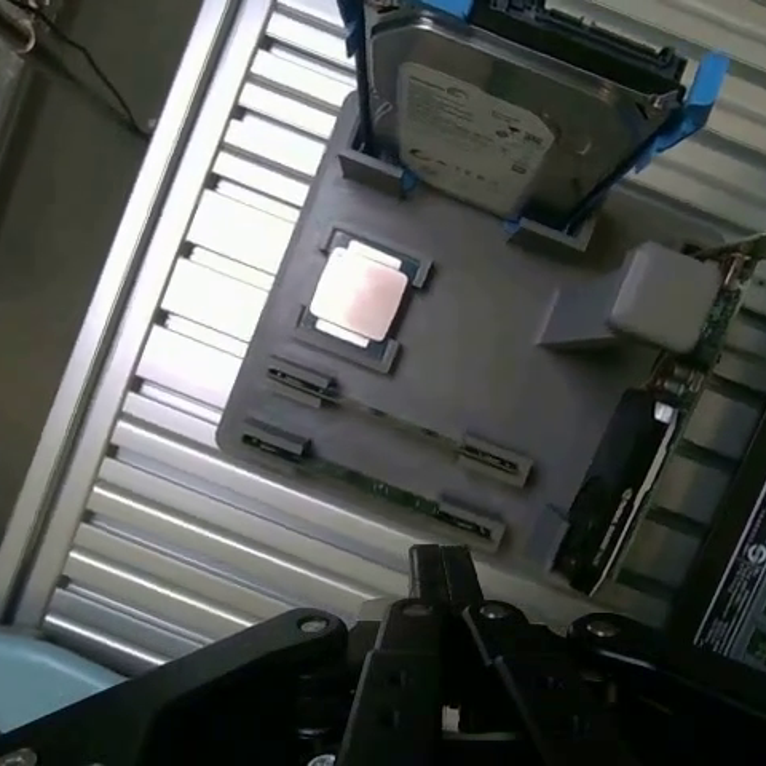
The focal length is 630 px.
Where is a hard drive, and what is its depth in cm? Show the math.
Position in the image: (517, 107)
Edges: (366, 56), (643, 153)
Size in the image = sqrt((643 - 366)^2 + (153 - 56)^2) = 293 px
Real size: about 10.0 cm
Distance from the camera = focal length * real size / size in the image = 630 * 10.0 / 293 = 21.5 cm
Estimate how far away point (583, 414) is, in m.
0.335
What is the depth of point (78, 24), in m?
1.175
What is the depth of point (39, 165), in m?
1.188
